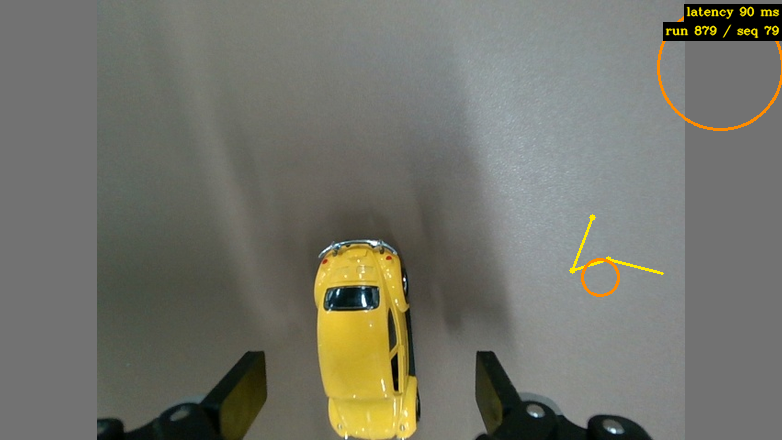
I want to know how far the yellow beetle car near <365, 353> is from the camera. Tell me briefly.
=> Close to 16.2 centimetres.
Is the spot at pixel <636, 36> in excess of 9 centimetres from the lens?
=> Yes.
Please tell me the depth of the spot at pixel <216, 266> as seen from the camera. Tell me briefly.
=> I'd estimate 20.4 centimetres.
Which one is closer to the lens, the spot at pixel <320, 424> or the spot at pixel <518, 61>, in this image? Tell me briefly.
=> Should be the spot at pixel <518, 61>.
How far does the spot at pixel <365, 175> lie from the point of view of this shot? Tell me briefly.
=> Estimated at 18.4 centimetres.
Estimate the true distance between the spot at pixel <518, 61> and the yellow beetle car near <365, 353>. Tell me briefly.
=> 15.3 centimetres
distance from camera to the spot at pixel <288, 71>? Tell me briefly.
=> Roughly 18.0 centimetres.
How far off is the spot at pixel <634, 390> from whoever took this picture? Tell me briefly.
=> 18.3 centimetres from the camera.
